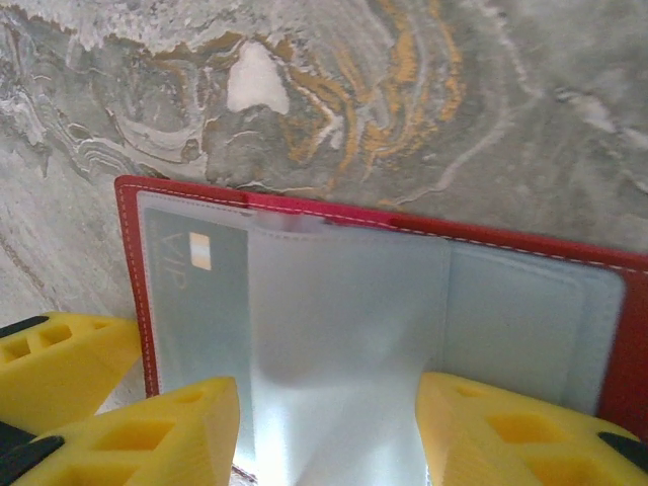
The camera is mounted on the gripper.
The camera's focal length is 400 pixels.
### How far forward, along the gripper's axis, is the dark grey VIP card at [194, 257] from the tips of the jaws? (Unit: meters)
0.047m.

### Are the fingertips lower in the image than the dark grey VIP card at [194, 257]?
Yes.

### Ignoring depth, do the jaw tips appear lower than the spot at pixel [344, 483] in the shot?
No.

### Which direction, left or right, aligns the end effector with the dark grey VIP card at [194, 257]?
Left.

